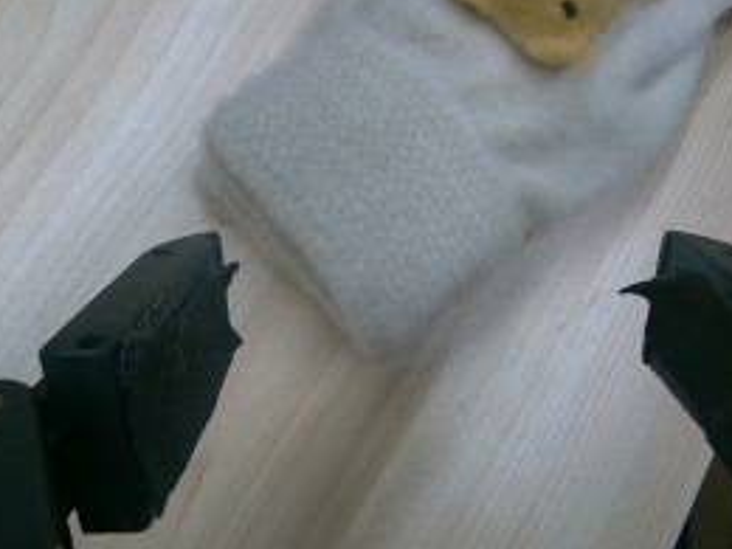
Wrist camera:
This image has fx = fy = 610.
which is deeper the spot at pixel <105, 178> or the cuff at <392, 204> the spot at pixel <105, 178>
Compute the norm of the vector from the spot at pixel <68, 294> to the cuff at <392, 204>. 0.093 metres
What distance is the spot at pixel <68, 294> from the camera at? 0.169 metres
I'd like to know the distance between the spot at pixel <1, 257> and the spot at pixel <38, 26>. 0.071 metres
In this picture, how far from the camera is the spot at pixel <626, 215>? 0.188 metres
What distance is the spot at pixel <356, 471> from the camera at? 0.165 metres
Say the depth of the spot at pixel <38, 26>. 0.187 metres
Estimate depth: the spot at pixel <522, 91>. 0.145 metres
